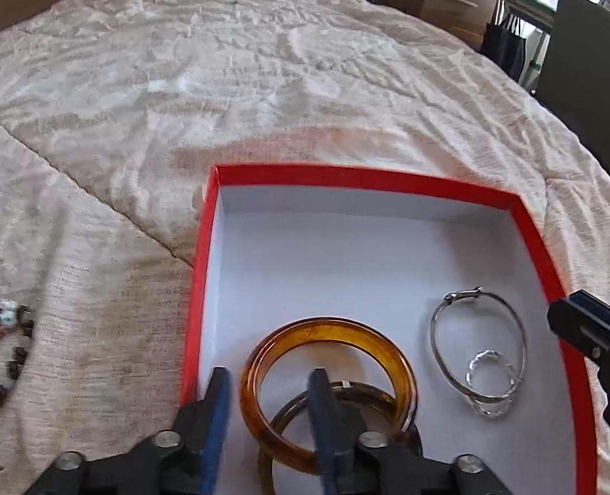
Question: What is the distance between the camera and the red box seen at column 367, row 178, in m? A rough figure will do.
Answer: Approximately 0.18 metres.

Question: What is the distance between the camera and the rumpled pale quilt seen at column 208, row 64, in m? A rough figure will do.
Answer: Approximately 0.34 metres.

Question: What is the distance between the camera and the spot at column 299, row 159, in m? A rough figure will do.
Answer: Approximately 0.23 metres.

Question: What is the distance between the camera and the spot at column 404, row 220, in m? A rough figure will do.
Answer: Approximately 0.21 metres.

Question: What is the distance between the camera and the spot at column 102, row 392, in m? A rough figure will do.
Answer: Approximately 0.12 metres.

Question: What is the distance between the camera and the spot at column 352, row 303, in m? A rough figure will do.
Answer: Approximately 0.17 metres.

